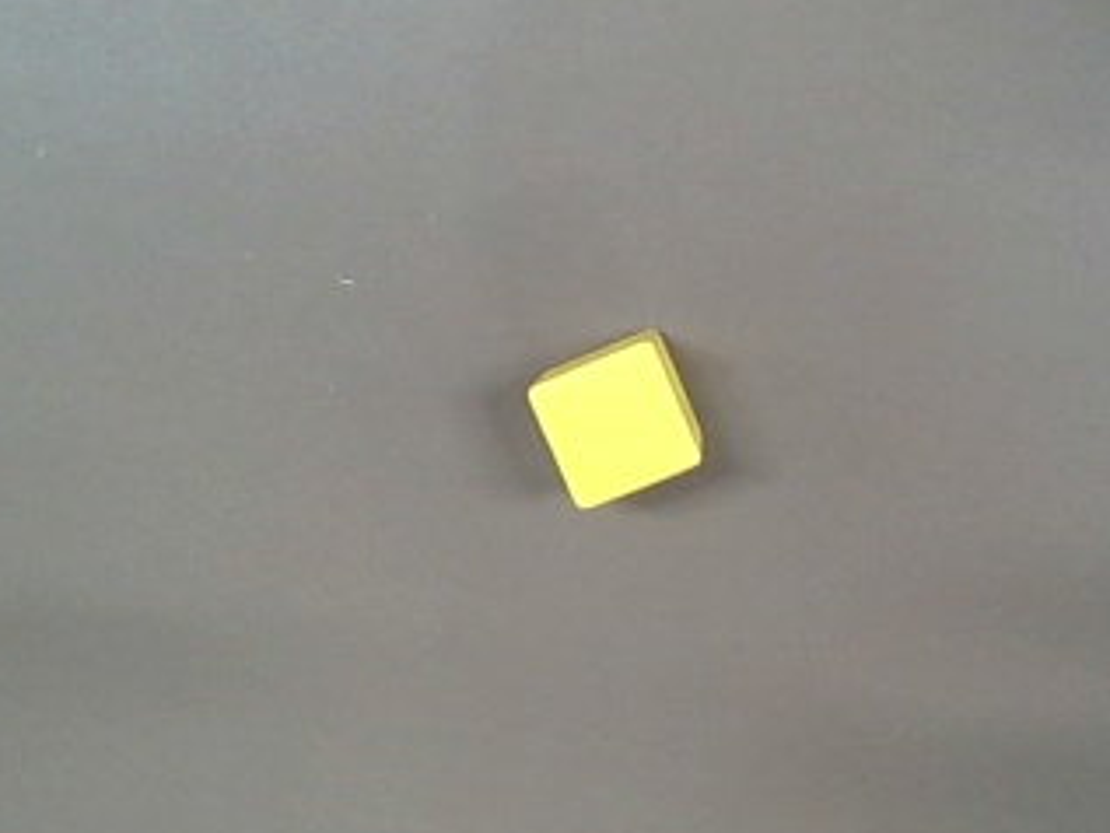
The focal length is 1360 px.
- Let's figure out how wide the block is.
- 0.056m
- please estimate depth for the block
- 0.490m
